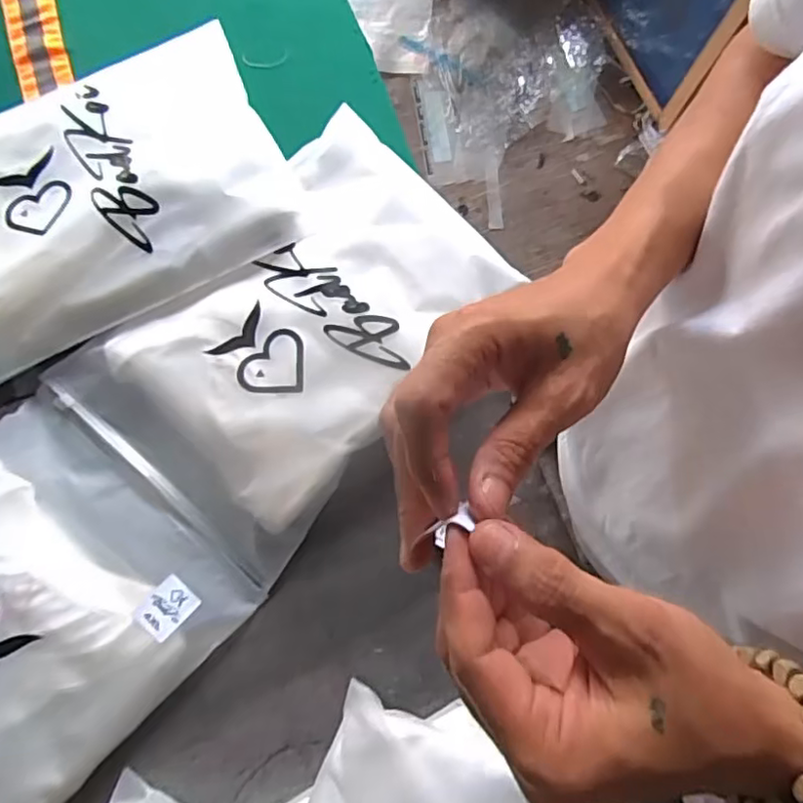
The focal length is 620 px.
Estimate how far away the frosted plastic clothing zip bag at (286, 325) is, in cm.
55.3
